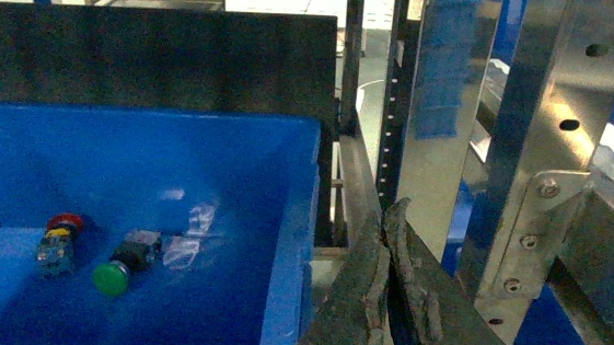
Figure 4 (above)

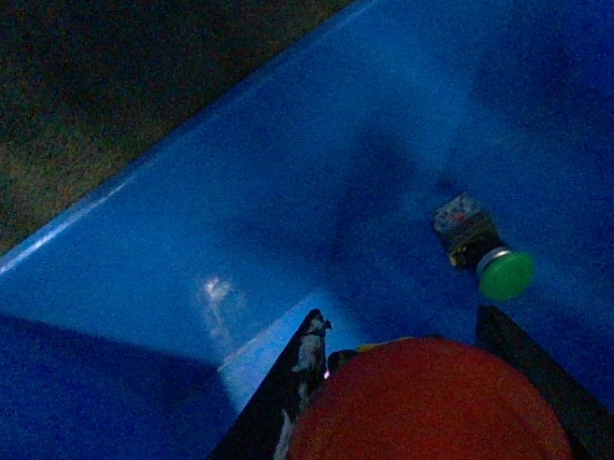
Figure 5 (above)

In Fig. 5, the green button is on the right.
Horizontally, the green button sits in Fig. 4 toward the left.
